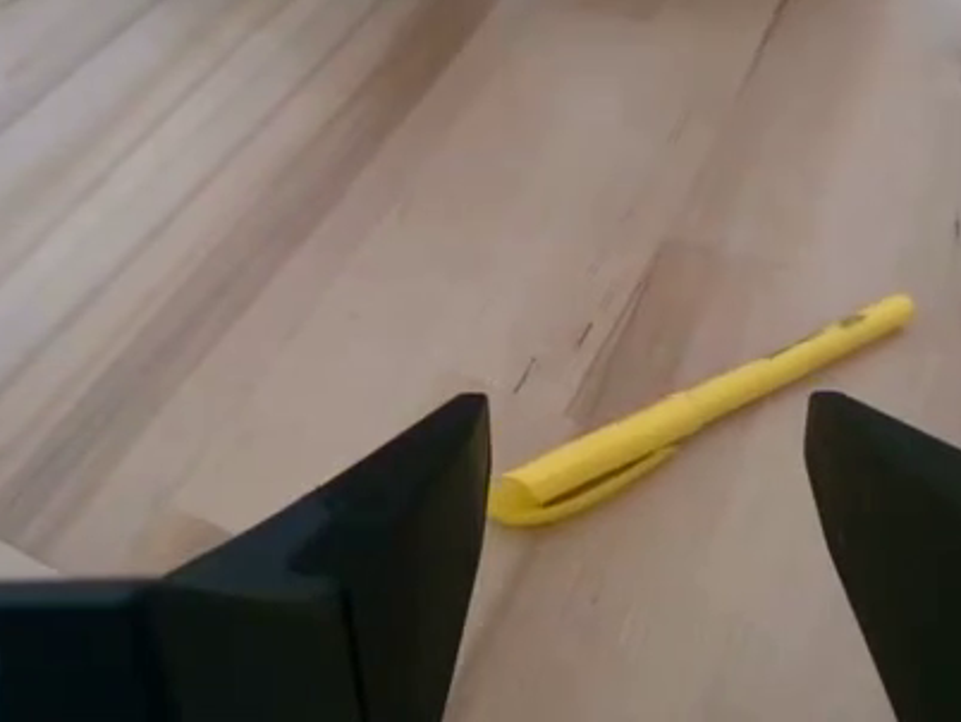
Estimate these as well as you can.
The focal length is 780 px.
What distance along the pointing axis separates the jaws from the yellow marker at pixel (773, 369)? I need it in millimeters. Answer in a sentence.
It's 103 mm.
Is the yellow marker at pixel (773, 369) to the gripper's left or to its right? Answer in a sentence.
Pretty sure it's right.
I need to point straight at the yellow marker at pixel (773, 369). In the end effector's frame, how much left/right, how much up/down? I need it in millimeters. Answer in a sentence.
It's 43 mm to the right and 38 mm down in the gripper's frame.
